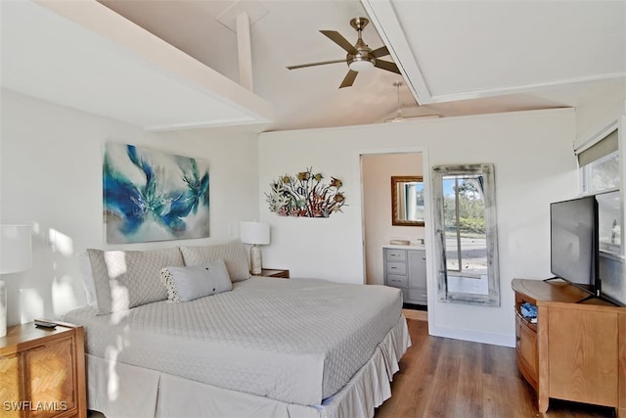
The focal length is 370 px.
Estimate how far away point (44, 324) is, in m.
2.367
